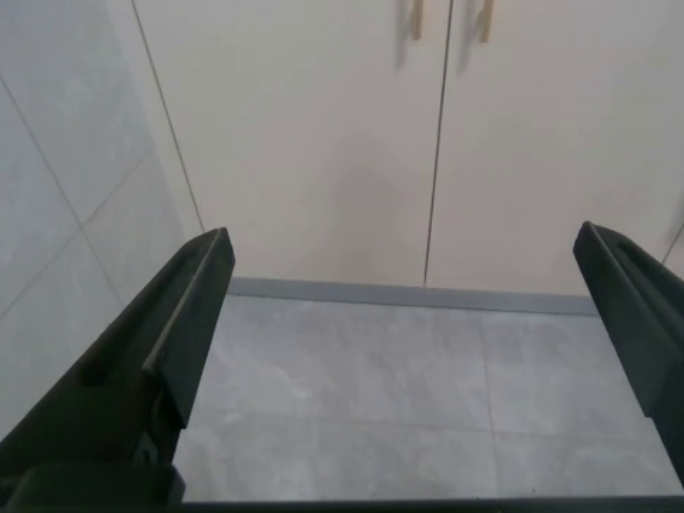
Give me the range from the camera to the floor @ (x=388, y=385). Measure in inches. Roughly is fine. It's 34 inches away.
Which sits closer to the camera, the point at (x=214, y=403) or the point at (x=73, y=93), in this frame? The nearer one is the point at (x=73, y=93).
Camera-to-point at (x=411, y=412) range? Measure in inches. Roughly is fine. Around 32 inches.
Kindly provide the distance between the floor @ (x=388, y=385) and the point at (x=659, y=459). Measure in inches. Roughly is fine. Roughly 18 inches in a straight line.
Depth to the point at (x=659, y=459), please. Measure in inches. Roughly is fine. Estimated at 29 inches.
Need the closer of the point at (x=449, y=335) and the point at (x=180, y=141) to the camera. The nearer one is the point at (x=180, y=141).
